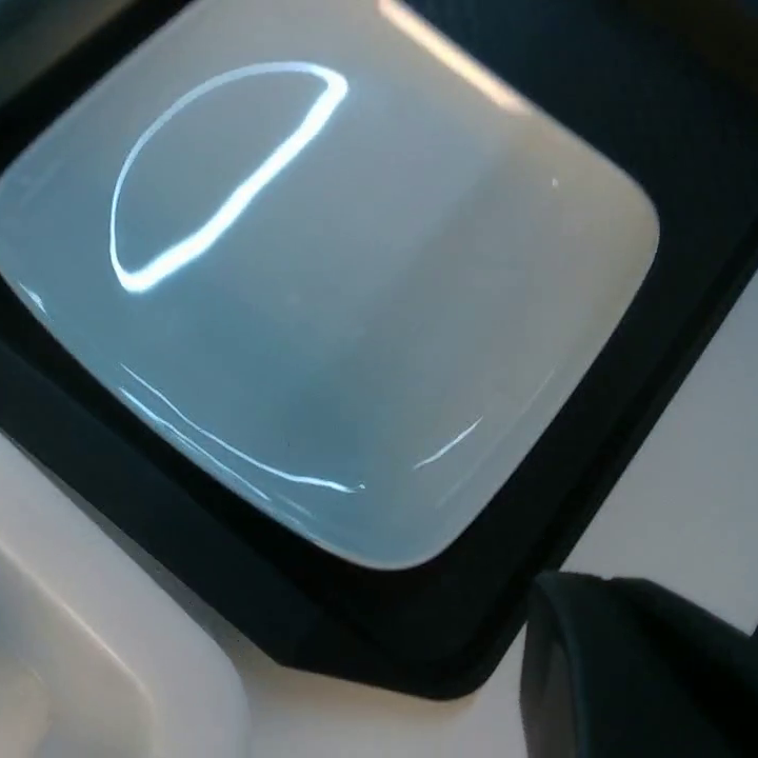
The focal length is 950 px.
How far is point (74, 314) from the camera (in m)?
0.389
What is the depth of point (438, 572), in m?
0.383
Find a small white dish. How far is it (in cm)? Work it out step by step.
Position in the image: (316, 240)
Edge pixels: (100, 83), (548, 423)
Size in pixels = √((548 - 100)² + (423 - 83)²) = 562 px
Actual size ≈ 24.8 cm
Depth = focal length · actual size / size in pixels = 950 · 24.8 / 562 = 41.9 cm
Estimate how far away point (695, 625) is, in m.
0.101
